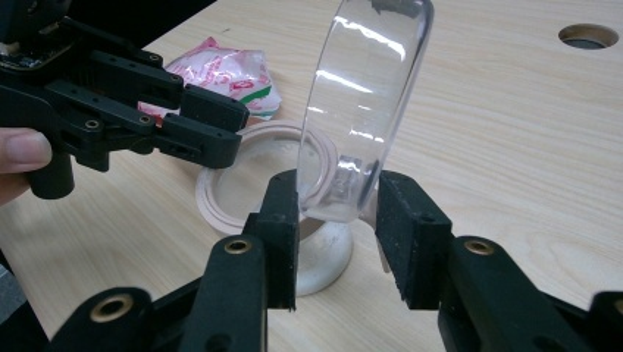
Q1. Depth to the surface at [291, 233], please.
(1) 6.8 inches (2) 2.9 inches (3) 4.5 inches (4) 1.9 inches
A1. (2) 2.9 inches

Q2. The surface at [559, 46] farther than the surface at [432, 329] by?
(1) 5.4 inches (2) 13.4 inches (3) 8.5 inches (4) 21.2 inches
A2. (1) 5.4 inches

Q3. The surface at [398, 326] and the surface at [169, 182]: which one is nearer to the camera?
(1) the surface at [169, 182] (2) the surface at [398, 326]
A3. (2) the surface at [398, 326]

